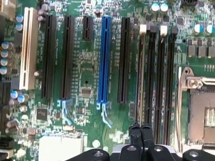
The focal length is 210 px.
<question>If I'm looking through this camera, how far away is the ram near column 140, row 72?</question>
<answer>About 8.5 inches.</answer>
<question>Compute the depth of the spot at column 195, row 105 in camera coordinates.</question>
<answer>About 8.2 inches.</answer>
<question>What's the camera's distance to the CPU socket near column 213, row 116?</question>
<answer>About 8.1 inches.</answer>
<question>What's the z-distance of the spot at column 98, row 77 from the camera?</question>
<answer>About 8.6 inches.</answer>
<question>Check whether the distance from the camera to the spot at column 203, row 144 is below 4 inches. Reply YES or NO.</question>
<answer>NO.</answer>
